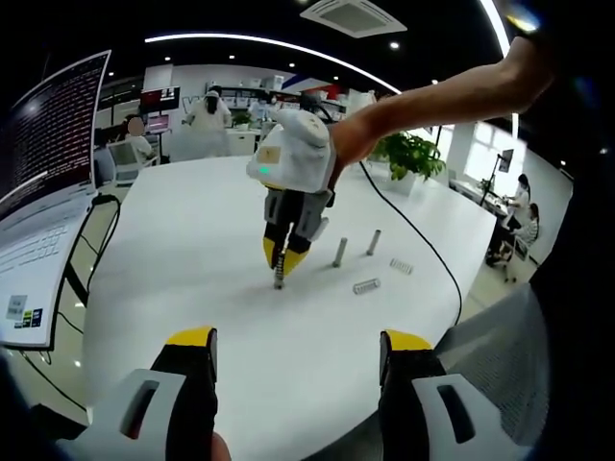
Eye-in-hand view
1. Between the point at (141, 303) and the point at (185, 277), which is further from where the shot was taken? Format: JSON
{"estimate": "point at (185, 277)"}
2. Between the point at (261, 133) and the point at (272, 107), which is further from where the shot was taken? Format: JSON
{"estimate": "point at (272, 107)"}
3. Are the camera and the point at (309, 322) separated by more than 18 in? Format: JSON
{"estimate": false}
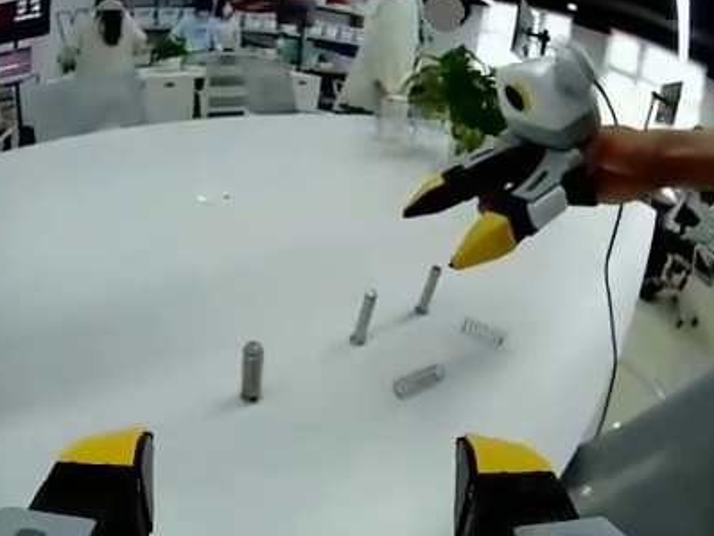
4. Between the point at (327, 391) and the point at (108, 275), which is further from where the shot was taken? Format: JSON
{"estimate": "point at (108, 275)"}
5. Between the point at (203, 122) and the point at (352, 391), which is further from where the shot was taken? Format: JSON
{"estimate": "point at (203, 122)"}
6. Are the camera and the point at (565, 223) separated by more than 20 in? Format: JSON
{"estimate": true}
